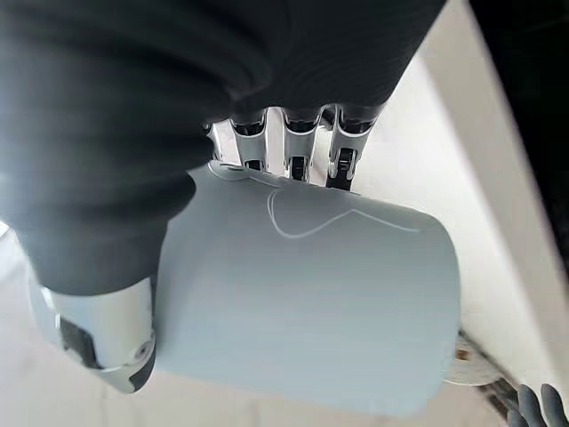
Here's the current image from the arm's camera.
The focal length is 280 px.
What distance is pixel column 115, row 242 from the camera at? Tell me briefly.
Looking through the camera, pixel column 115, row 242 is about 6.2 centimetres away.
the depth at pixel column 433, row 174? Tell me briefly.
In this image, the depth of pixel column 433, row 174 is roughly 26.6 centimetres.
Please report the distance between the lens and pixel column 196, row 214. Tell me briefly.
Relative to the camera, pixel column 196, row 214 sits at a depth of 9.4 centimetres.
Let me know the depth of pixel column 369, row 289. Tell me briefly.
From the viewpoint of this photo, pixel column 369, row 289 is 9.3 centimetres away.
